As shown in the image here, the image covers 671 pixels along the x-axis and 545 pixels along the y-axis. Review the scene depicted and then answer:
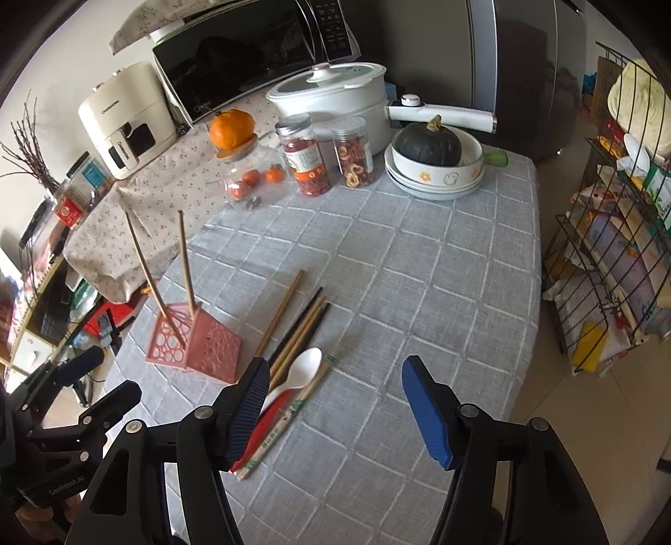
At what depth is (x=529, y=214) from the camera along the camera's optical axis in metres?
0.319

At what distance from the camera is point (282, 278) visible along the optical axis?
14.35 inches

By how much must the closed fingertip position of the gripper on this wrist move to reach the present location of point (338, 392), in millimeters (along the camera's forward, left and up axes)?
(143, 0, -72)

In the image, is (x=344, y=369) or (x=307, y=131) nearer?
(x=344, y=369)

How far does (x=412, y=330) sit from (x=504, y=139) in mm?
625

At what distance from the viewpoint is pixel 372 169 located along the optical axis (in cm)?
40.7

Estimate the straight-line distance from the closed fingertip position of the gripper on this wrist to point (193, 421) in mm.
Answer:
78

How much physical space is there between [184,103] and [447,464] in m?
0.685

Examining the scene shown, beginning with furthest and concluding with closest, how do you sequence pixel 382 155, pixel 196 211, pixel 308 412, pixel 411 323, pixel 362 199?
pixel 196 211 → pixel 382 155 → pixel 362 199 → pixel 411 323 → pixel 308 412

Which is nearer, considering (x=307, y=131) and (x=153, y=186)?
(x=307, y=131)

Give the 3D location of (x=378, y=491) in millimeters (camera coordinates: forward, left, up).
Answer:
(209, -43, -203)

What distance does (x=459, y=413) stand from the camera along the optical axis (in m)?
0.075

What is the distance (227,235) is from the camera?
446mm

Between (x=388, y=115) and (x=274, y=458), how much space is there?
1.852 ft

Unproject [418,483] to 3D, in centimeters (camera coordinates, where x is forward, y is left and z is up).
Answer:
(20.4, -8.4, -19.3)

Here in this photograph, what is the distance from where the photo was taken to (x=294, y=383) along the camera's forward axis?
0.914 feet

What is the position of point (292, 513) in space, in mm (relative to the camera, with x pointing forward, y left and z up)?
(209, 49, -244)

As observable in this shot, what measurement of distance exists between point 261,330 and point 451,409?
290mm

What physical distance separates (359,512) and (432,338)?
21.4 cm

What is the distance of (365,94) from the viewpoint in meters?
0.331

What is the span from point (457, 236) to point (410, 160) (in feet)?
0.420

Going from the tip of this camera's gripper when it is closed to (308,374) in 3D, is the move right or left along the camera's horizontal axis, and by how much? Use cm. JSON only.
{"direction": "left", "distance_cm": 3.3}

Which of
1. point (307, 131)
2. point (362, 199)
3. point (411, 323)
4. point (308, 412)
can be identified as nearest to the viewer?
point (308, 412)

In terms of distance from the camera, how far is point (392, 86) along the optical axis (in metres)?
0.580

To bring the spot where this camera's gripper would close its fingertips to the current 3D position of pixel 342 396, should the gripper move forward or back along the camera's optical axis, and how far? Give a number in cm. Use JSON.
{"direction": "forward", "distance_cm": 14.1}

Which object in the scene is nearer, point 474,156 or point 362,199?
point 474,156

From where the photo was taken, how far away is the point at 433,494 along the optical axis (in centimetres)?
19.2
